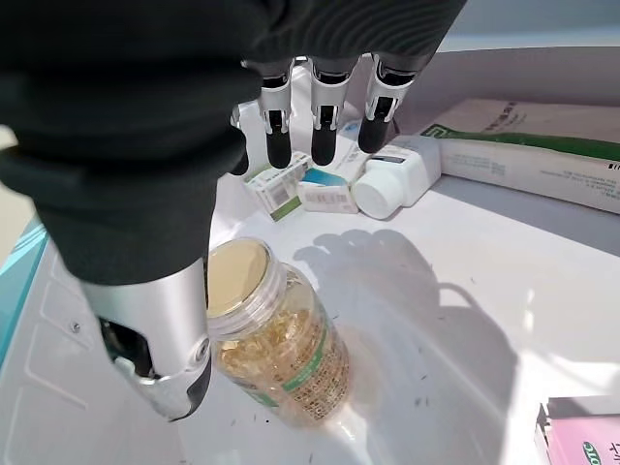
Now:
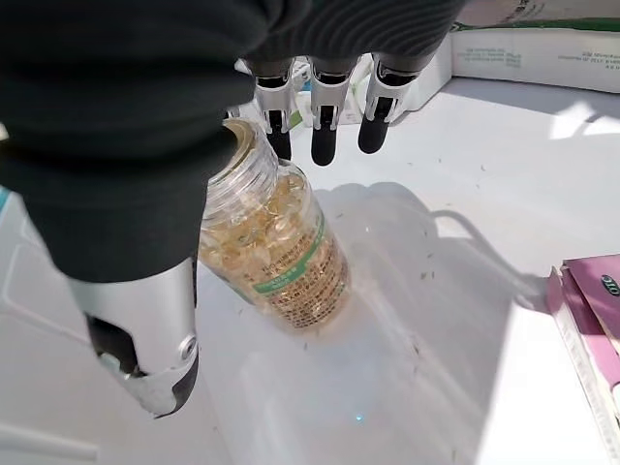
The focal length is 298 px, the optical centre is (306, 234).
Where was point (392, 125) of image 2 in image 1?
[387, 220]
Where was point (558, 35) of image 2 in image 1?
[538, 153]
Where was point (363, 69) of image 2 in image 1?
[359, 167]
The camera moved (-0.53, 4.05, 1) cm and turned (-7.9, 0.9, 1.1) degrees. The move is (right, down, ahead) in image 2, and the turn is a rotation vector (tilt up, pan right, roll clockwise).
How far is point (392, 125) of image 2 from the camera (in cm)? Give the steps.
In image 1: (387, 220)
Lens distortion: small
Without the rotation = (387, 220) rotated by (7.9, -0.9, -1.1) degrees = (383, 177)
Parallax in y = 177 - 125 = 52 px
Pixels from centre = 177 - 234 = -57 px
Depth = (focal length * move down - pixels from centre * move ahead) / parallax = (298 * 4.05 - (-57) * 1) / 52 = (1206.9 - (-57)) / 52 = 1263.9 / 52 = 24.3 cm
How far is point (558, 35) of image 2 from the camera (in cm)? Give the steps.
In image 1: (538, 153)
Lens distortion: small
Without the rotation = (538, 153) rotated by (7.9, -0.9, -1.1) degrees = (540, 104)
Parallax in y = 104 - 35 = 69 px
Pixels from centre = 104 - 234 = -130 px
Depth = (focal length * move down - pixels from centre * move ahead) / parallax = (298 * 4.05 - (-130) * 1) / 69 = (1206.9 - (-130)) / 69 = 1336.9 / 69 = 19.4 cm
